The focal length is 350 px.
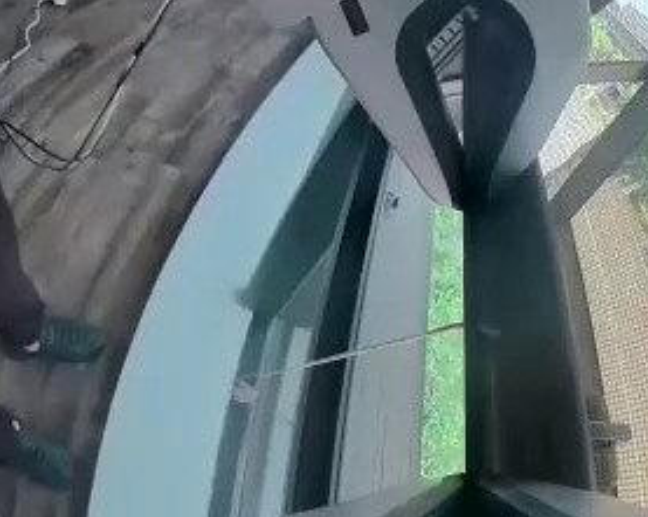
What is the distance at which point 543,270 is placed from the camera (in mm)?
115

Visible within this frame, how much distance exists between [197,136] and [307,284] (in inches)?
37.34

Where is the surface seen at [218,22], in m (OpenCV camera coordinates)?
(-0.637, -1.244, 1.869)

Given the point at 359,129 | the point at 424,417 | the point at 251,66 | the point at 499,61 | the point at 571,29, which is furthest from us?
the point at 251,66

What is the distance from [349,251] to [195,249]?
0.94 metres

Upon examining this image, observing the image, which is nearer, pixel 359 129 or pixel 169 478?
pixel 359 129

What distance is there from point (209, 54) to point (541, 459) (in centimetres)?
206.4

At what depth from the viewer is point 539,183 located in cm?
13.0

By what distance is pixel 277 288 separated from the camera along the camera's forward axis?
1.00 m

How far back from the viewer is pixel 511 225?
5.17 inches

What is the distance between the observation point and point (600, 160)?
398 mm

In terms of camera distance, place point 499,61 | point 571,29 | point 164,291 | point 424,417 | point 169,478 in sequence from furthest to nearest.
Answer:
point 164,291
point 169,478
point 424,417
point 499,61
point 571,29

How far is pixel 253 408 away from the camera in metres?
1.02

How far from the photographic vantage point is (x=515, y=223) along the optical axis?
13.0cm

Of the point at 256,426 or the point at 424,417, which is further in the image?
the point at 256,426

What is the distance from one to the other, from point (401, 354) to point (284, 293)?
0.69 meters

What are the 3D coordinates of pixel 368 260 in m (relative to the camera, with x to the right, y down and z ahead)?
(0.042, 0.002, 0.344)

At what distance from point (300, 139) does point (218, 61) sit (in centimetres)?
63.7

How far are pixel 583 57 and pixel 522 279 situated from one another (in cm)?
8.5

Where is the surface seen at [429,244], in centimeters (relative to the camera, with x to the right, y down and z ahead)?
(12.6, -1.9, 42.4)

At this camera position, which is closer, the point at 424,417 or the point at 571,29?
the point at 571,29

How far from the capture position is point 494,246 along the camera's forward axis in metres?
0.13

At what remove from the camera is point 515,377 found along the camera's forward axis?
106mm
